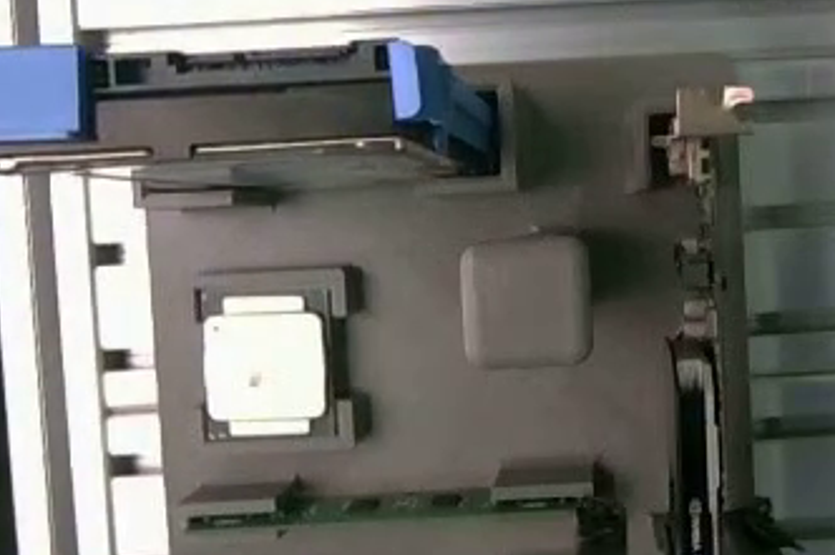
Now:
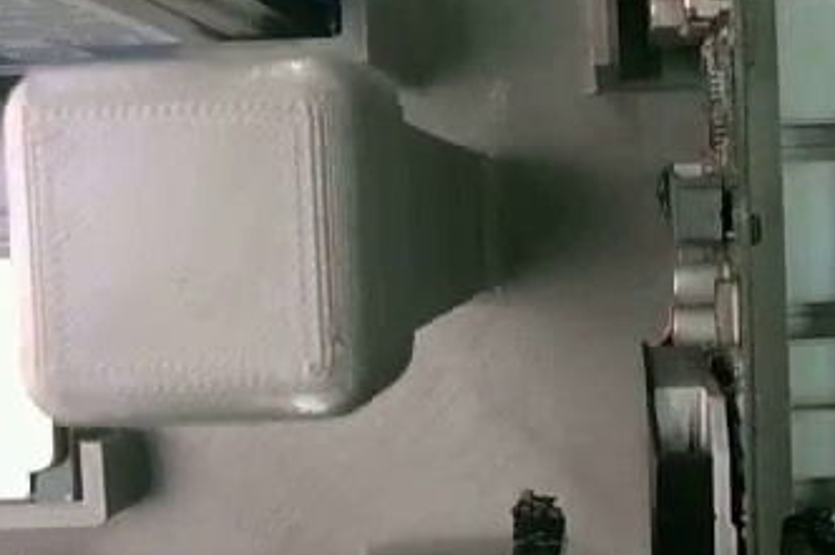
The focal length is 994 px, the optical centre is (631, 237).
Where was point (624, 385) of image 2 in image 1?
[658, 361]
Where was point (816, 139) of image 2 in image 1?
[763, 215]
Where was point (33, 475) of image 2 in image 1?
[311, 420]
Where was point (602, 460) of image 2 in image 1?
[639, 408]
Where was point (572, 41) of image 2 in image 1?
[619, 161]
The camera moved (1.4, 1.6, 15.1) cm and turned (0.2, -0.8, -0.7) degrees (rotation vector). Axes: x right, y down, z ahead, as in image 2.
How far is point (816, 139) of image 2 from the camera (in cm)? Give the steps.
Same point in image 1: (763, 215)
Lens distortion: small
Without the rotation = (763, 215) rotated by (-0.2, 0.8, 0.7) degrees = (777, 220)
Shift in y = 220 − 139 = 81 px
Pixels from centre = 220 − 237 = -17 px
Depth = (focal length × move down − pixels from centre × move ahead) ÷ shift = (994 × 1.6 − (-17) × 15.1) ÷ 81 = (1590.4 − (-256.7)) ÷ 81 = 1847.1 ÷ 81 = 22.8 cm
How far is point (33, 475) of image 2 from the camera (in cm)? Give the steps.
Same point in image 1: (311, 420)
Lens distortion: small
Without the rotation = (311, 420) rotated by (-0.2, 0.8, 0.7) degrees = (324, 419)
Shift in x = 324 − 33 = 291 px
Pixels from centre = 324 − 631 = -307 px
Depth = (focal length × move right − pixels from centre × move ahead) ÷ shift = (994 × 1.4 − (-307) × 15.1) ÷ 291 = (1391.6 − (-4635.7)) ÷ 291 = 6027.3 ÷ 291 = 20.7 cm
